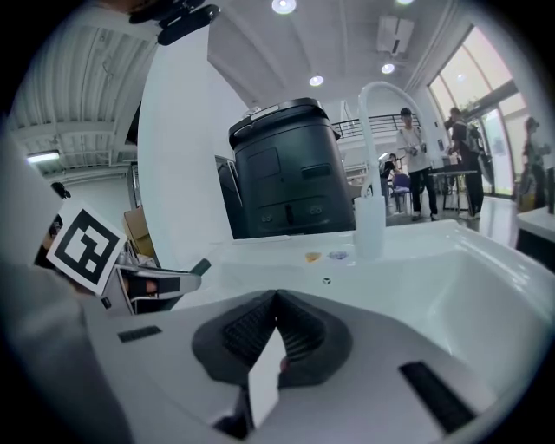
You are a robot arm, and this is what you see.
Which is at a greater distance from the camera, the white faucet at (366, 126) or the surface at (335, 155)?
surface at (335, 155)
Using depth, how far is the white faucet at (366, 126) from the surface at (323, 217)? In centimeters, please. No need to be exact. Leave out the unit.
39
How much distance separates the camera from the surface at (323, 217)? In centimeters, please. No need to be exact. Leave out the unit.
53
